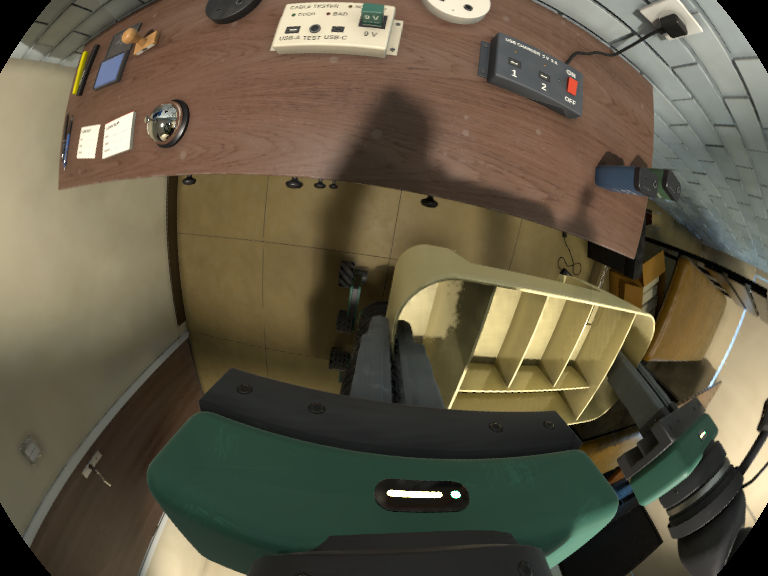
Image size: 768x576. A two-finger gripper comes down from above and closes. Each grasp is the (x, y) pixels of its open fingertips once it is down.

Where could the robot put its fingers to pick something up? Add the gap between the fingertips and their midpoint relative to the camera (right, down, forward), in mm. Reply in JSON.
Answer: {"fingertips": [[634, 199], [636, 163]], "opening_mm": 61, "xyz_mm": [389, -165, 252]}

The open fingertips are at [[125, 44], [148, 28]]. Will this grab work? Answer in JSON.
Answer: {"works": true}

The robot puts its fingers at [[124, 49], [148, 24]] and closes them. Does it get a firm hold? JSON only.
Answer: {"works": true}

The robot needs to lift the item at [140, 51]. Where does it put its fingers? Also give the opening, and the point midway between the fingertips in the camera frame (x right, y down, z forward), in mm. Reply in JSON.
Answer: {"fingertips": [[125, 47], [148, 27]], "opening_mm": 63, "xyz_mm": [-439, -444, 154]}

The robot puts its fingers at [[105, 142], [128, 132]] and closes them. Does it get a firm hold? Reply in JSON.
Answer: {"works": false, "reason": "finger_hits_object"}

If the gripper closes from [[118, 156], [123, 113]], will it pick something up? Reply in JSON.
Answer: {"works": true}

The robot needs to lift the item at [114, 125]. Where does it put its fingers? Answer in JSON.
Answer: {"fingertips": [[117, 157], [121, 113]]}

